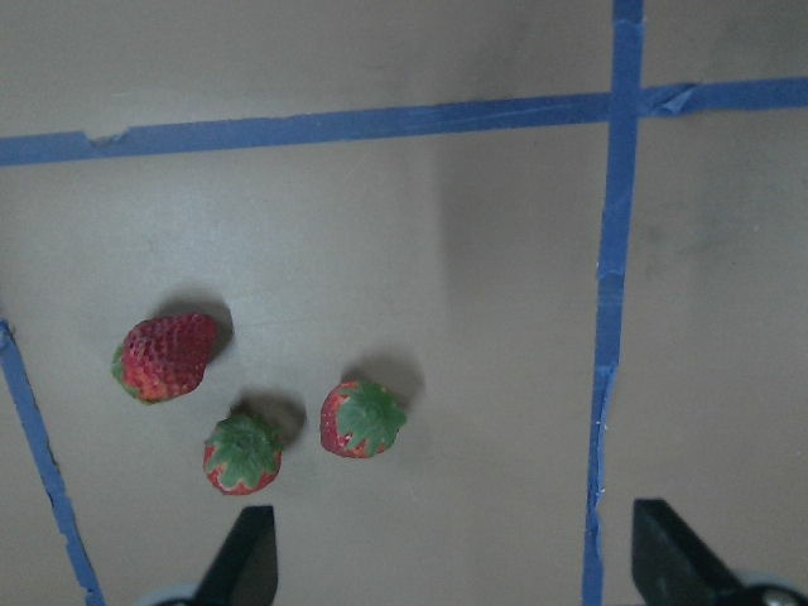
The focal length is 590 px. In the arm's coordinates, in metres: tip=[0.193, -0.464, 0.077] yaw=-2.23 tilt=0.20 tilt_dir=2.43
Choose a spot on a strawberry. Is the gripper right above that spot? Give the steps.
Strawberry: at (362, 419)
Spot straight below the gripper: (439, 384)
Gap right in the picture ≈ -0.029 m
Gap up in the picture ≈ -0.001 m
Picture right, in the arm's axes = (cos(yaw), sin(yaw)) = (cos(-2.23), sin(-2.23)) = (-0.612, -0.790)
Picture up, in the arm's axes = (-sin(yaw), cos(yaw)) = (0.790, -0.612)
Move = gap right · picture right + gap up · picture up = -0.029 · (-0.612, -0.790) + (-0.001) · (0.790, -0.612) = (0.017, 0.024) m
Goal = tip + move = (0.193, -0.464) + (0.017, 0.024) = (0.210, -0.440) m
Distance to move = √(0.017² + 0.024²) = 0.029 m
Lined up (within 0.02 m)? 0.029 ≥ 0.02, so no
